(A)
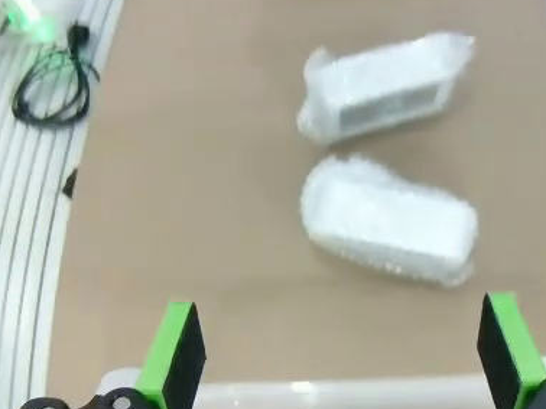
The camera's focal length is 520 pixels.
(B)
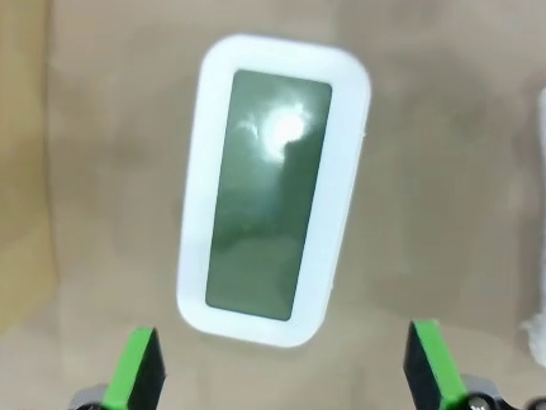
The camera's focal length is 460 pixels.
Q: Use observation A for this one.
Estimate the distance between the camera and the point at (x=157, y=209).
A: 558 mm or so.
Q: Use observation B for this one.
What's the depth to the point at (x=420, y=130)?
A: That's 222 mm.
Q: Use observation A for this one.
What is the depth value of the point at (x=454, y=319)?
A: Roughly 470 mm from the viewpoint.
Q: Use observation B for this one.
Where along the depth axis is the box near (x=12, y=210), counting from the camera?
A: I'd say 220 mm.
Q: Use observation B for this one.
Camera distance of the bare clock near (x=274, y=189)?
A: I'd estimate 191 mm.
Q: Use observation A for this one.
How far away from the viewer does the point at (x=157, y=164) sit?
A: The depth is 580 mm.
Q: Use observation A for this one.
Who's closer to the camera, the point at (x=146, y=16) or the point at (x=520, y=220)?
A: Going with the point at (x=520, y=220).
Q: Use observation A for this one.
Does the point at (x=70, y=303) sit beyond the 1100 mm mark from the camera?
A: No
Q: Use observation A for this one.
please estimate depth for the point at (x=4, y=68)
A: Roughly 859 mm from the viewpoint.
